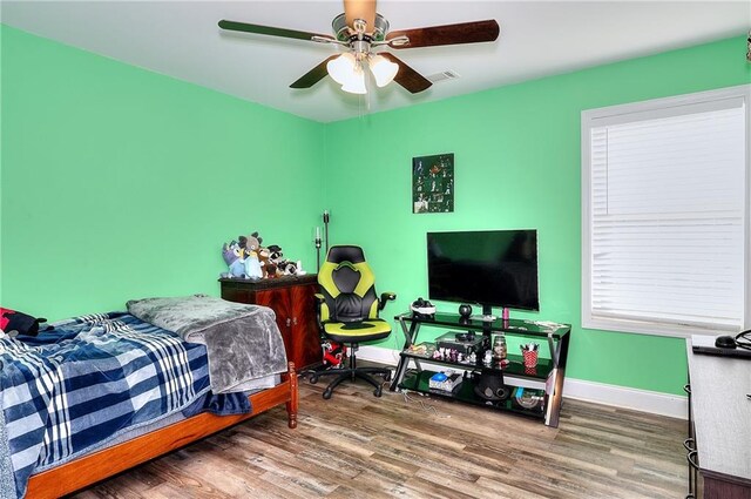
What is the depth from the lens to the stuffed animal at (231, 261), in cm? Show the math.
Edge pixels: (231, 240), (234, 277)
Actual size parallel to the image plane: about 33.2 cm
Size in the image = sqrt((234 - 231)^2 + (277 - 240)^2) = 37 px
Focal length: about 420 px
Distance = focal length * actual size / size in the image = 420 * 33.2 / 37 = 376.9 cm
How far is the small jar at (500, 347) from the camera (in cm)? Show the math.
Edge pixels: (499, 334), (500, 360)
Actual size parallel to the image plane: about 20.5 cm
Size in the image = sqrt((500 - 499)^2 + (360 - 334)^2) = 26 px
Distance = focal length * actual size / size in the image = 420 * 20.5 / 26 = 331.2 cm
